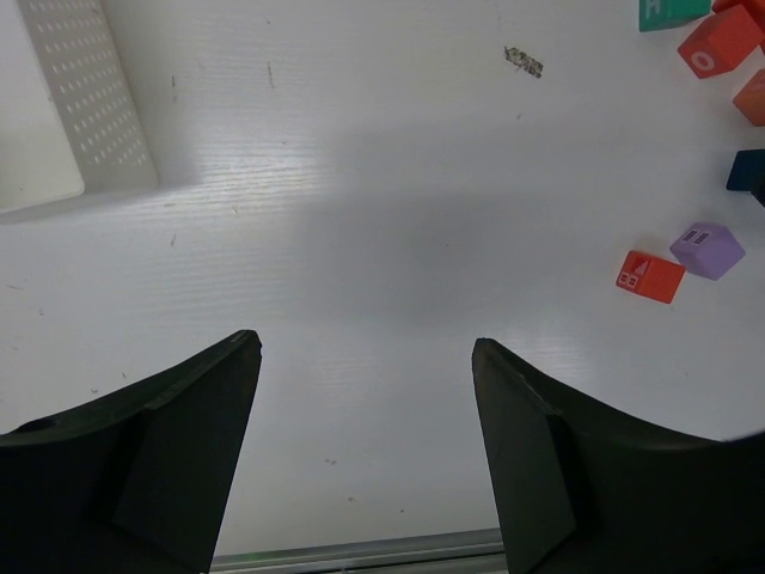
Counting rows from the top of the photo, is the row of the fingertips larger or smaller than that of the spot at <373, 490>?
smaller
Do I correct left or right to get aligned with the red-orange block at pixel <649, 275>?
right
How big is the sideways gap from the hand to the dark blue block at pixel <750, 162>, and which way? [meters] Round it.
right by 0.28
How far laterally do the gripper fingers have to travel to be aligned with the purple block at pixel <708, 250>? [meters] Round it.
right by 0.24
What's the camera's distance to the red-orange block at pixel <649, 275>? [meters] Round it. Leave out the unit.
0.34
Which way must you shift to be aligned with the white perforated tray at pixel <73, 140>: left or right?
left
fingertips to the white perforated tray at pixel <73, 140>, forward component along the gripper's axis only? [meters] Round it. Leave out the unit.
0.12
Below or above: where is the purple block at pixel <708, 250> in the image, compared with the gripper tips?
above
